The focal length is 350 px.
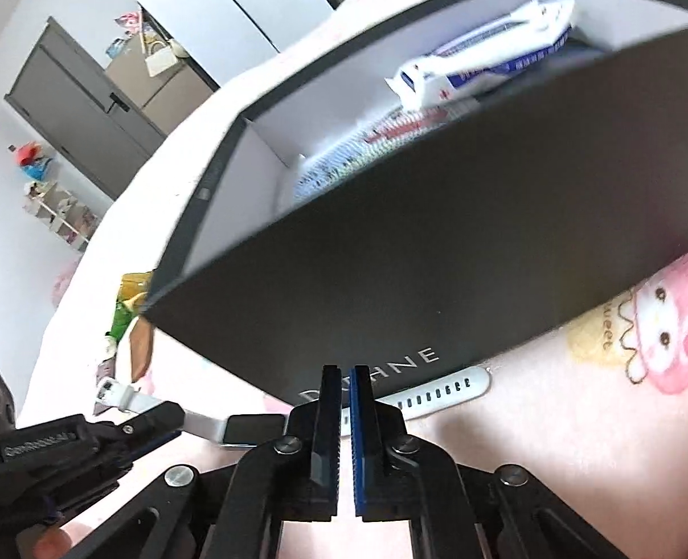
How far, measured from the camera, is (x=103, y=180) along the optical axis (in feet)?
7.912

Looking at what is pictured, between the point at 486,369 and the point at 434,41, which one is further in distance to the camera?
the point at 434,41

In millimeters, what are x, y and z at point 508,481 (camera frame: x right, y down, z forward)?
(36, 43, 60)

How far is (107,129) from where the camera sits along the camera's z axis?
211.1 centimetres

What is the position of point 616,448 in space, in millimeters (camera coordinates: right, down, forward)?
(95, 58, 84)

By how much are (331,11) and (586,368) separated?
1.973 meters

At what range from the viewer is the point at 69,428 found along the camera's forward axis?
0.399ft

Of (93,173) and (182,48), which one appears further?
(93,173)

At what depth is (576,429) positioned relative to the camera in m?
0.096

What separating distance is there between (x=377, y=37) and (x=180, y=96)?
2033mm

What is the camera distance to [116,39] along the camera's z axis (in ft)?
4.925

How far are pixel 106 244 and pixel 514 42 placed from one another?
0.901 meters

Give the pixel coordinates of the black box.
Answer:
[461,259]

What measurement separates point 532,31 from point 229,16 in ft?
6.310

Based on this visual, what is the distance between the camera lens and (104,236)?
82.7cm

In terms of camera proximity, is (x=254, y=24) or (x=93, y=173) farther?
(x=93, y=173)

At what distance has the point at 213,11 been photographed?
1358 mm

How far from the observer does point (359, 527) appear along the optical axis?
119 mm
